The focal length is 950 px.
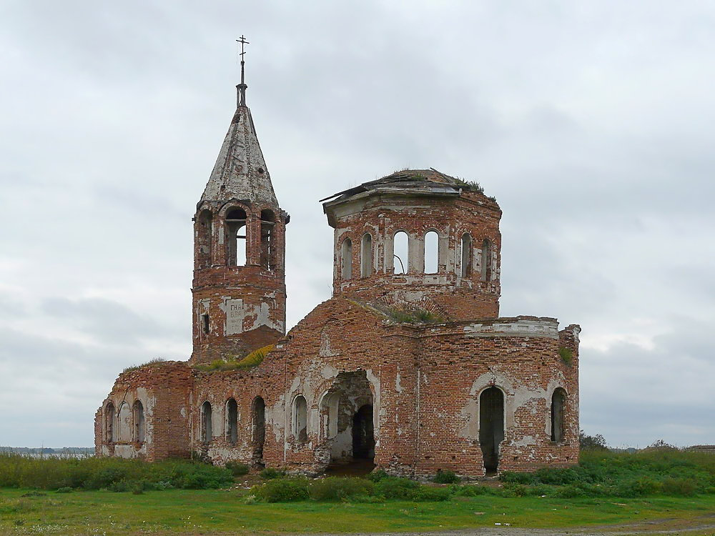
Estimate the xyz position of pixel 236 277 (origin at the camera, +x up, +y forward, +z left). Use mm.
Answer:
(-352, 34844, 4425)

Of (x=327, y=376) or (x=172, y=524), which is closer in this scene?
(x=172, y=524)

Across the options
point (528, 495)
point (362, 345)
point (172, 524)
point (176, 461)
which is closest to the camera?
point (172, 524)

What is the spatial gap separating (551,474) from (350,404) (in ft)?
24.6

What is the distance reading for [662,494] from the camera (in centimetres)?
2152

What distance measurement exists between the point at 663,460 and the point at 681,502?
21.9ft

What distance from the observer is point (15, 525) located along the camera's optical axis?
16.5 meters

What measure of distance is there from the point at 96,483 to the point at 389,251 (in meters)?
10.5

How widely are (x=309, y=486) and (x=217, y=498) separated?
2527 millimetres

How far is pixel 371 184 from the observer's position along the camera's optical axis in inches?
1160

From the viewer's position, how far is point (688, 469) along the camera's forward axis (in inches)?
1001

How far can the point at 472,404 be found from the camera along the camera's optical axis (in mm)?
23953

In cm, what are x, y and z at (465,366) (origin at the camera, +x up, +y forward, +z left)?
(-249, 2414, -274)

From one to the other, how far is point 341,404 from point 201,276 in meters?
9.46

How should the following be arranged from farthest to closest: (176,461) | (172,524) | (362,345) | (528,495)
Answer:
1. (176,461)
2. (362,345)
3. (528,495)
4. (172,524)

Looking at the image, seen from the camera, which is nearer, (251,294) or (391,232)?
(391,232)

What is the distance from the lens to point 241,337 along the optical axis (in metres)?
34.7

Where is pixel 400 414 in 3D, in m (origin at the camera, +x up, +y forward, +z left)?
(-3.73, 24.38, -1.10)

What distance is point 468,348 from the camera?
24.2 m

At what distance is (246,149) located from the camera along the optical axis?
1449 inches

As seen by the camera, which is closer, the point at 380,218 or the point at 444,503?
the point at 444,503

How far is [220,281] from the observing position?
34.9 meters

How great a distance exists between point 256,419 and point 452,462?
26.6 ft
